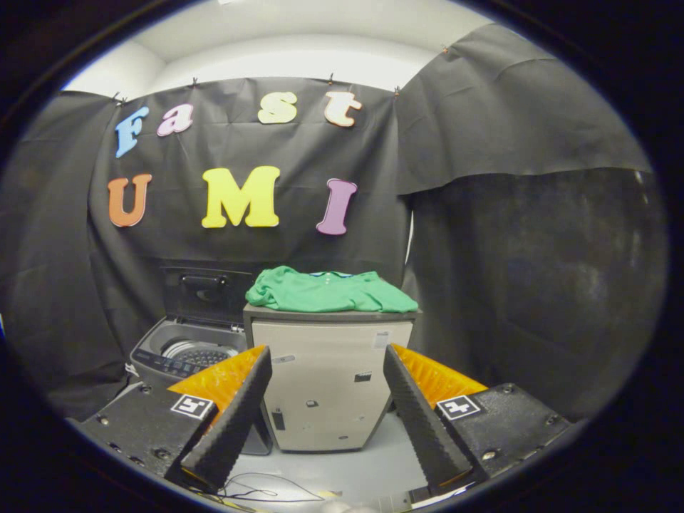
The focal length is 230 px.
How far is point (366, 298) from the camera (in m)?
0.506
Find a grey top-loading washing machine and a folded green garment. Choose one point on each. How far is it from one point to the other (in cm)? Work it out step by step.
Grey top-loading washing machine: pixel (175, 353), depth ≈ 57.6 cm
Folded green garment: pixel (328, 291), depth ≈ 55.3 cm
Difference across the image ≈ 59.1 cm
Depth difference = 57.6 − 55.3 = 2.3 cm
Distance = √(difference across the image² + depth difference²) = √(59.1² + 2.3²) = 59.1 cm
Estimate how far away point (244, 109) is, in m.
0.855
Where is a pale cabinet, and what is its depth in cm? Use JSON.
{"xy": [325, 385], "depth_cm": 46.1}
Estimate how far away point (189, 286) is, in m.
0.977
